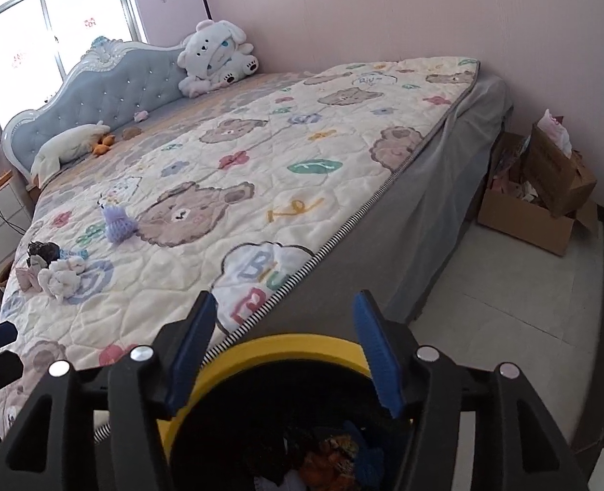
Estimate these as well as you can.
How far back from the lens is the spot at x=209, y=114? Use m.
I'd say 1.317 m.

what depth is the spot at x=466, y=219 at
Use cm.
Its depth is about 111.0 cm.

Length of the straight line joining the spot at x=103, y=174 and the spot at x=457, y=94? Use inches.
They're about 51.7 in apart.

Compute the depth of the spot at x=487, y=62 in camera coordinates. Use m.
0.963 m or so.

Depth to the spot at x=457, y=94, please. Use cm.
About 74.5 cm from the camera.

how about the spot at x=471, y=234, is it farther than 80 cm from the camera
Yes.

